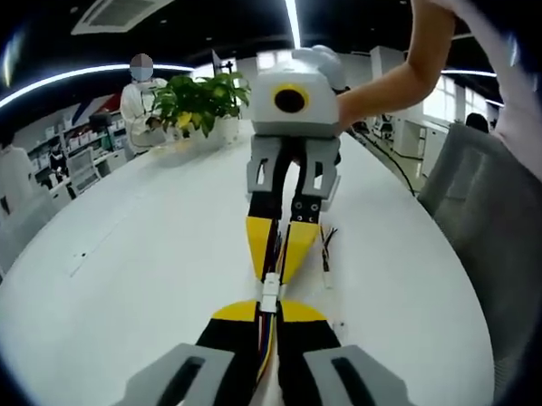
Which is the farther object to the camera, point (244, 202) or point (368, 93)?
point (244, 202)

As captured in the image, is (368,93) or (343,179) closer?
(368,93)

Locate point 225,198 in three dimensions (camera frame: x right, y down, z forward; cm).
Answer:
(-8.1, -0.7, 33.2)

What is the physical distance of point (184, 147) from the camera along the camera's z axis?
1.927 ft

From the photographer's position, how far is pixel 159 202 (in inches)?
13.87

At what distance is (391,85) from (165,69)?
6259mm

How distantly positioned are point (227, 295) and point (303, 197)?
0.375 ft

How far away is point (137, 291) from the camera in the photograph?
0.532 feet

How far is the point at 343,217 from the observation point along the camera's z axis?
254 millimetres

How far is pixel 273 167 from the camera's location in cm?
16.2

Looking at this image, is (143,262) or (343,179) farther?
(343,179)

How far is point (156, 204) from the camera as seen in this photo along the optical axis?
1.142ft

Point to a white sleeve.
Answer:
(527, 85)

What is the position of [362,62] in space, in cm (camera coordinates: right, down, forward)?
(256.9, -398.6, 385.7)

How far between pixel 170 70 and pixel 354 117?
642.2cm

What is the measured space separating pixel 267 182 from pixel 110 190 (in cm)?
65.6

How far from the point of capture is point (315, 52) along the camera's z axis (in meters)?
0.124

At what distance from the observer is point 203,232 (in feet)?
0.829
